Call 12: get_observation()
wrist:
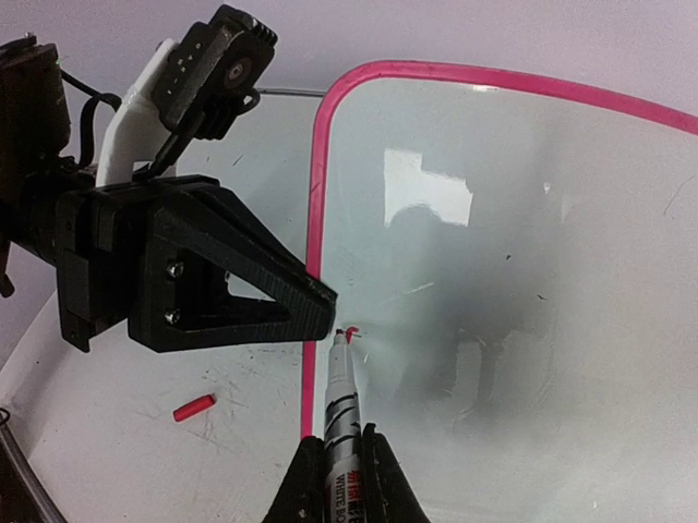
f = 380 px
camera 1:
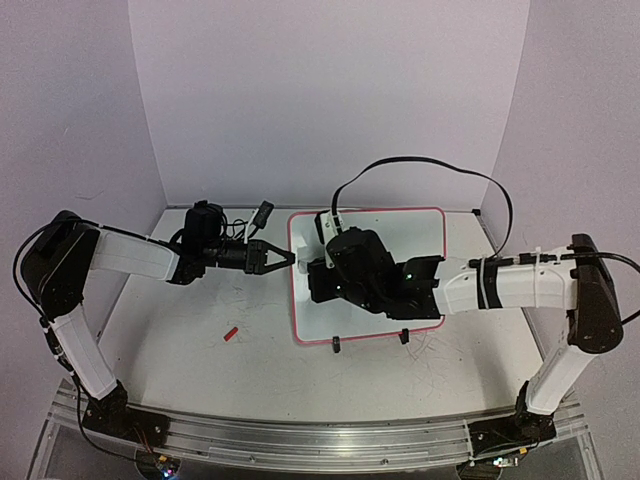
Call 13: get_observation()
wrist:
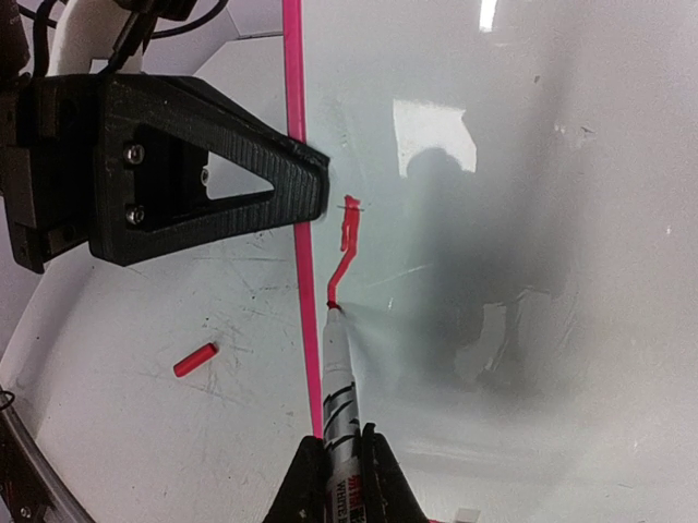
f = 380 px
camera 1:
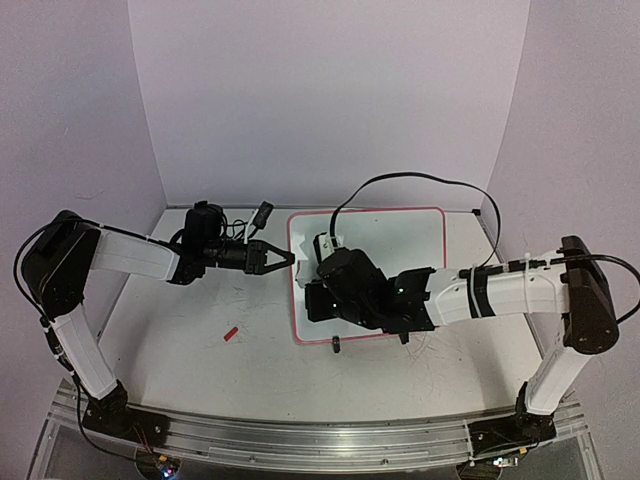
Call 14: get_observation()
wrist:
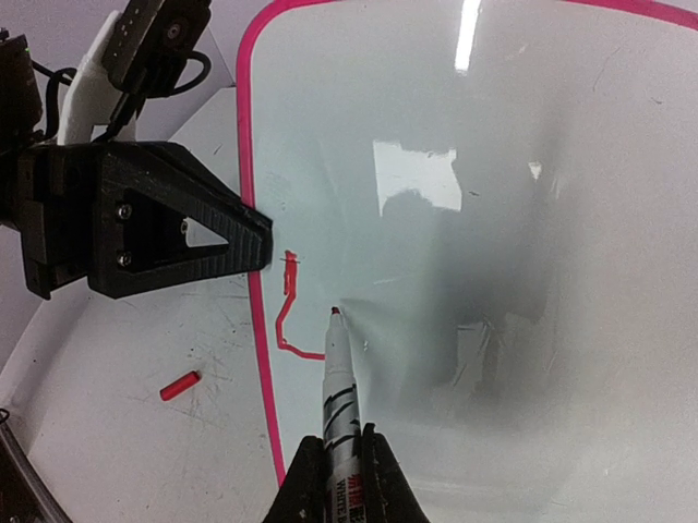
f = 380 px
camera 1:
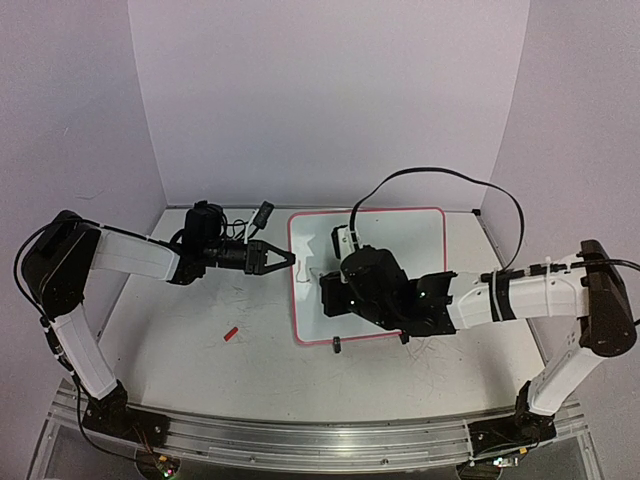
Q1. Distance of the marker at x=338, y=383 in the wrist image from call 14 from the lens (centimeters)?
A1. roughly 10.4cm

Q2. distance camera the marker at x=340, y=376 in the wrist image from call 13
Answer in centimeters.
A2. roughly 10.5cm

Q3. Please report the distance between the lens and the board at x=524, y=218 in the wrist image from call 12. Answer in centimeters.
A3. roughly 10.9cm

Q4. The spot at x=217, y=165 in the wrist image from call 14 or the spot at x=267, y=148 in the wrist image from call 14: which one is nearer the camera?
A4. the spot at x=267, y=148 in the wrist image from call 14

